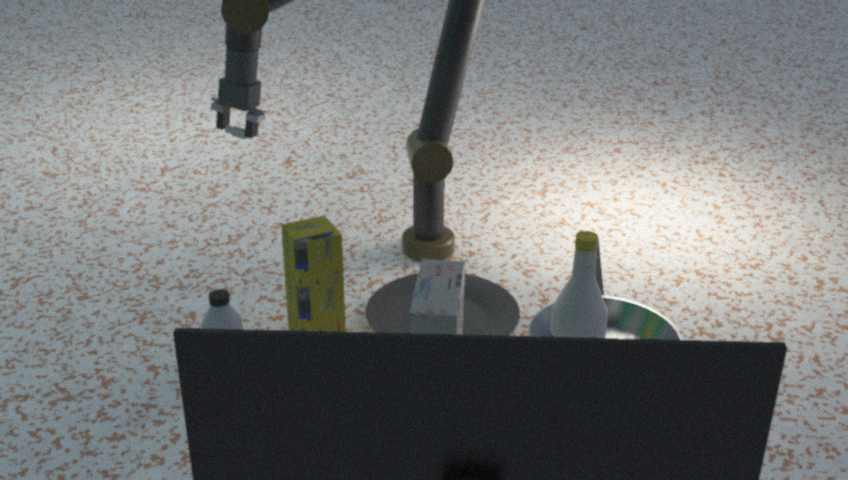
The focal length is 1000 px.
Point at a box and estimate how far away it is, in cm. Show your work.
Pixel: (314, 275)
Endpoints: (285, 276), (343, 272)
Size in the image = √((343 - 285)² + (276 - 272)²) = 58 px
True size ≈ 9.3 cm
Depth = focal length · true size / size in the image = 1000 · 9.3 / 58 = 160.3 cm
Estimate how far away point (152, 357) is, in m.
1.584
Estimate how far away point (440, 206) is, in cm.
183.1
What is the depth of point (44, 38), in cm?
307.5
